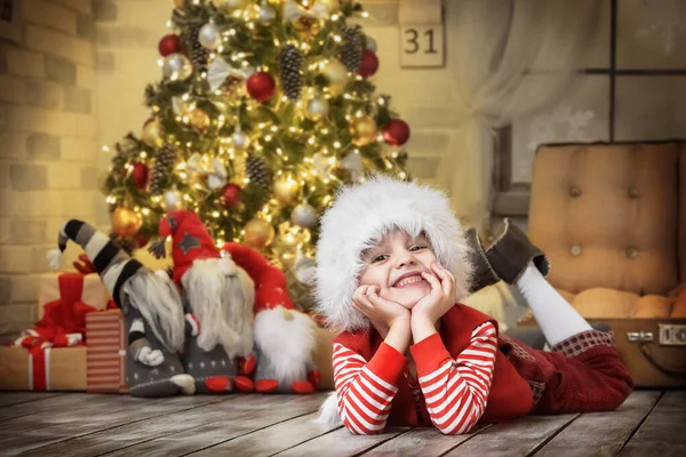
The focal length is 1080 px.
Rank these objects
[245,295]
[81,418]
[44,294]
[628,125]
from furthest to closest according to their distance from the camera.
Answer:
[628,125], [44,294], [245,295], [81,418]

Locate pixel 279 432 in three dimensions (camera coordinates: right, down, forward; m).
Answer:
(-0.13, 0.43, 2.30)

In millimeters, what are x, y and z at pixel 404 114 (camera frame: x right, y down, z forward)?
(281, -523, 4992)

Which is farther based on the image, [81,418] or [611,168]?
[611,168]

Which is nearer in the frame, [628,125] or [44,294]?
[44,294]

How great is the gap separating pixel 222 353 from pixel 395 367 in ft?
4.00

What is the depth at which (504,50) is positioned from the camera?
493cm

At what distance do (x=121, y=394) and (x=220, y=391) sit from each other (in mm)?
307

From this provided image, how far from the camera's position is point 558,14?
193 inches

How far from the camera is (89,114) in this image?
16.0 ft

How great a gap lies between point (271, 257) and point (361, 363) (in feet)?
5.87

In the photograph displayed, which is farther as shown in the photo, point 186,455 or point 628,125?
point 628,125

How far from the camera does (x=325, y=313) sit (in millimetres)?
2270

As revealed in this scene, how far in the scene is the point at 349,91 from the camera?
13.3 feet

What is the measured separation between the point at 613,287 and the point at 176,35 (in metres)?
1.89

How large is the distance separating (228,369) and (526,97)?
7.61ft

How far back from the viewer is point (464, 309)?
2242 millimetres

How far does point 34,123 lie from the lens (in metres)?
4.30

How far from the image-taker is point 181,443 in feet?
7.01

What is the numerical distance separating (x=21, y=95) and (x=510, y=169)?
2.14 metres

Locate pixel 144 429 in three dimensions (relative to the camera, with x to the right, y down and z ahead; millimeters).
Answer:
(-436, 441, 2387)

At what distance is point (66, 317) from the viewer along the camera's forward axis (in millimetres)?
3613

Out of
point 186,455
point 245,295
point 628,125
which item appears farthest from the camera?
point 628,125
